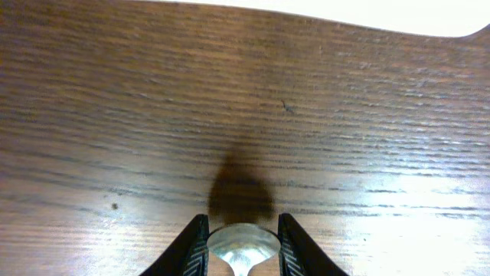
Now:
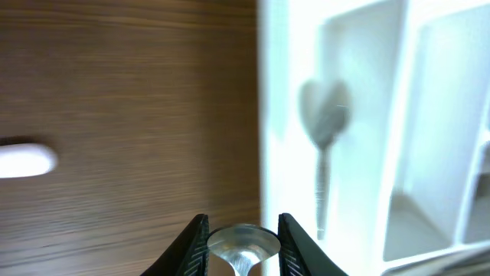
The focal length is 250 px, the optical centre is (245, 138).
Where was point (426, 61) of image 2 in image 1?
out of view
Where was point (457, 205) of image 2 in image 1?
out of view
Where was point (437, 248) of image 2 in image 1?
out of view
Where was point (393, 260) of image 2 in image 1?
out of view
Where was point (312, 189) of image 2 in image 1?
out of view
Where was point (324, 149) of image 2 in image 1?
out of view
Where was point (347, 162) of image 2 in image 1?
out of view
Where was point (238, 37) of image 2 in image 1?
out of view
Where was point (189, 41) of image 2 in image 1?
out of view
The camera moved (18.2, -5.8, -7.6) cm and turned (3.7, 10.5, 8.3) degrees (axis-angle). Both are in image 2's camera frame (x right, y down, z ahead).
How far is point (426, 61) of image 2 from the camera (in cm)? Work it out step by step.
Match in image 1: out of view, so can't triangulate
Depth ≈ 20.3 cm
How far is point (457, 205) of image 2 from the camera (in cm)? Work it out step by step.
Match in image 1: out of view, so can't triangulate
Depth ≈ 20.2 cm
